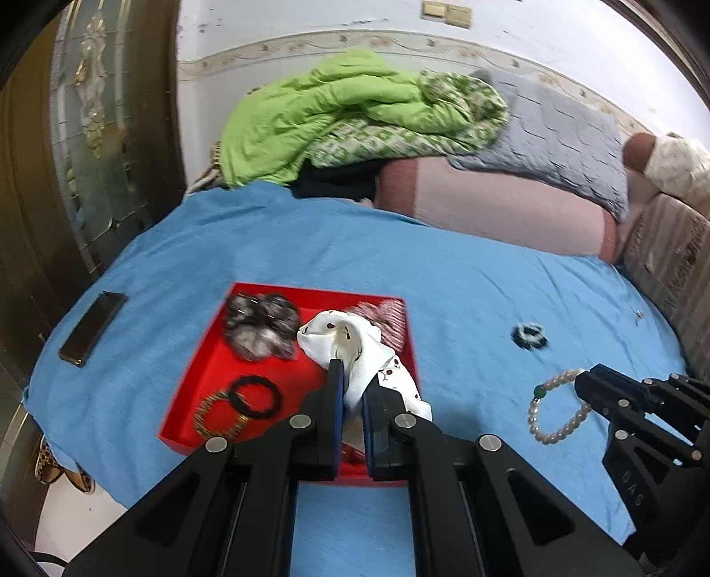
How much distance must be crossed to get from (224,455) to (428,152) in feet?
2.382

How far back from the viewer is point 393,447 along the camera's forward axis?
0.072 meters

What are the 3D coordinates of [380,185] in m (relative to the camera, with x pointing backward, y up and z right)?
(-0.696, 0.301, 0.073)

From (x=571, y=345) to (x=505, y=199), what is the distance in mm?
423

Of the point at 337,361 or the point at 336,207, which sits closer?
the point at 337,361

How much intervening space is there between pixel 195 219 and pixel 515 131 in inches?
33.27

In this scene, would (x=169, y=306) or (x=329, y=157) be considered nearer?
(x=169, y=306)

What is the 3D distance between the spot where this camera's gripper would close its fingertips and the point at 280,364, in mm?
186

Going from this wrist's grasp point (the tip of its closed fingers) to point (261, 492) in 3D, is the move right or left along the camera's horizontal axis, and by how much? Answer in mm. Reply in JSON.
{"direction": "left", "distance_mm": 22}

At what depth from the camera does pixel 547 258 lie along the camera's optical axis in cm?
57.0

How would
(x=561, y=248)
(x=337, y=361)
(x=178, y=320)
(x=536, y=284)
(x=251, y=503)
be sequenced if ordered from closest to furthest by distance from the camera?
(x=251, y=503) < (x=337, y=361) < (x=178, y=320) < (x=536, y=284) < (x=561, y=248)

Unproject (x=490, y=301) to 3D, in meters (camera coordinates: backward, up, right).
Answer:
(-0.421, -0.008, 0.233)

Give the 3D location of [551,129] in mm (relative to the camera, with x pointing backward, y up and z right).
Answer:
(-512, 479, 569)

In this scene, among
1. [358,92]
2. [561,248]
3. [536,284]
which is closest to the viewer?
[536,284]

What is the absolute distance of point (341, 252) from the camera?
0.500 metres

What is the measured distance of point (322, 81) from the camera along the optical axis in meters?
0.595

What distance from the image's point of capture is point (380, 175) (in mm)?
681

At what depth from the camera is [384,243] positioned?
544mm

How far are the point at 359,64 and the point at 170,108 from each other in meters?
0.764

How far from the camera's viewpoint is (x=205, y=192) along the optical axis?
0.671 m

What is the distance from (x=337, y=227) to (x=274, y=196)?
0.209 metres

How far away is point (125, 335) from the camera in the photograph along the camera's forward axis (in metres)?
0.291

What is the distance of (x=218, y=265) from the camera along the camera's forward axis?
43.2 centimetres

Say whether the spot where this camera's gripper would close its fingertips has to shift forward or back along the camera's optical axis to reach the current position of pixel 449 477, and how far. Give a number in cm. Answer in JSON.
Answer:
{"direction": "back", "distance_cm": 7.6}

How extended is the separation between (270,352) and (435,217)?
550mm

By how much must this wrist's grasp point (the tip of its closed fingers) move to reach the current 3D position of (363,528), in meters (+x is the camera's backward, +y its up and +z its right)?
(-0.035, -0.158, 0.009)
